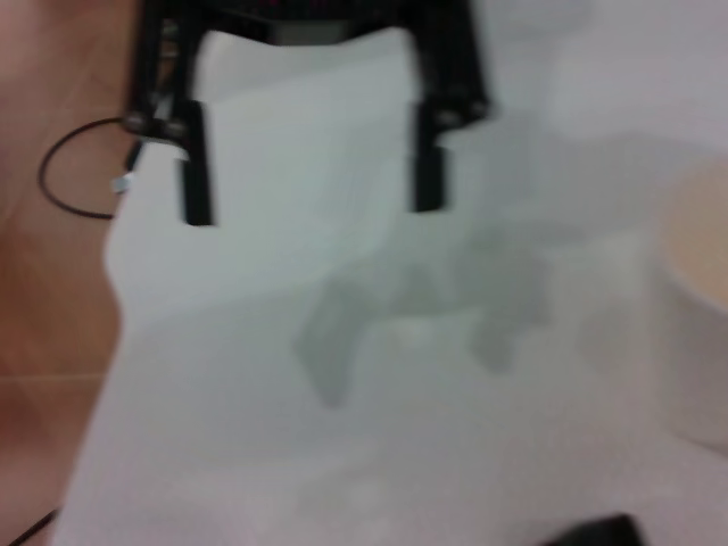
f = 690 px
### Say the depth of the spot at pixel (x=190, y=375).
approximately 290 mm

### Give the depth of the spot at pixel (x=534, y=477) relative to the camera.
approximately 251 mm

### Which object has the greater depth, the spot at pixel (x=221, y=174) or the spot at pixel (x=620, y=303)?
the spot at pixel (x=221, y=174)

